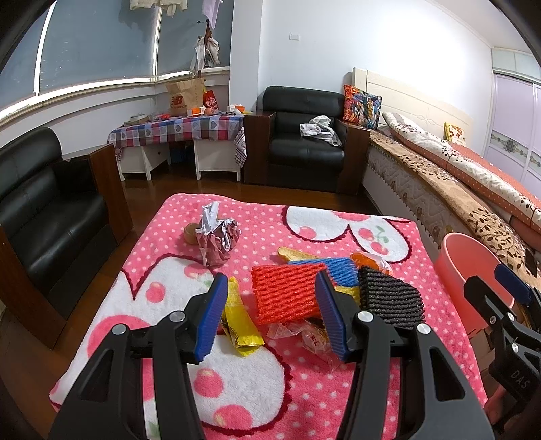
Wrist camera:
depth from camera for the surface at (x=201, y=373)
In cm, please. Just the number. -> 16
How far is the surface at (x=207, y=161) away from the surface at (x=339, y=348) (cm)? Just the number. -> 171
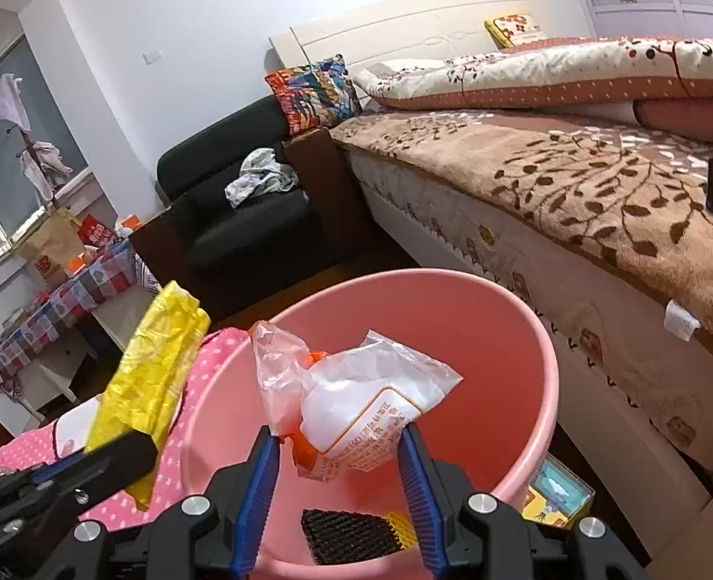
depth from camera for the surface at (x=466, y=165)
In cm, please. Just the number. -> 55
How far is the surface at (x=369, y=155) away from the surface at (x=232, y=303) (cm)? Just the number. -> 87
